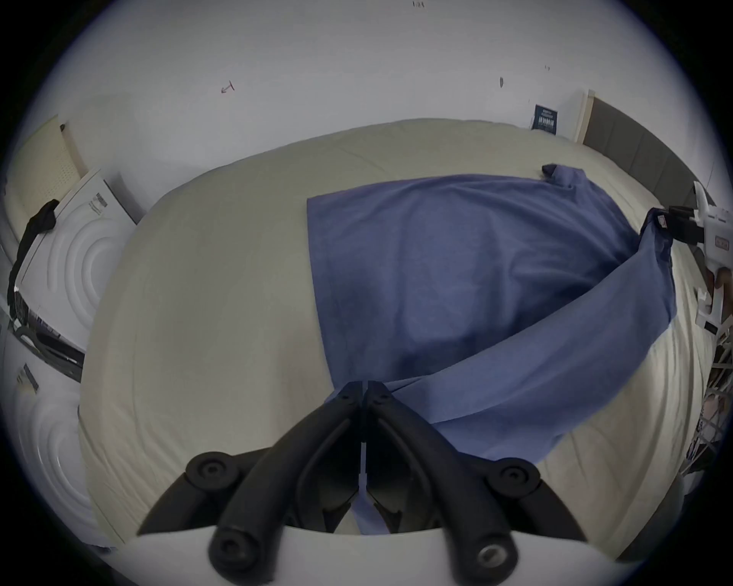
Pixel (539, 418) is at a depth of 12.0 cm.
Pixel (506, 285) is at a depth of 17.7 cm.
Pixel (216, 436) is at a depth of 14.2 cm.
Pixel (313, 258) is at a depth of 23.2 cm.
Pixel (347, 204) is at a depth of 27.1 cm.
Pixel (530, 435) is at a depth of 11.5 cm.
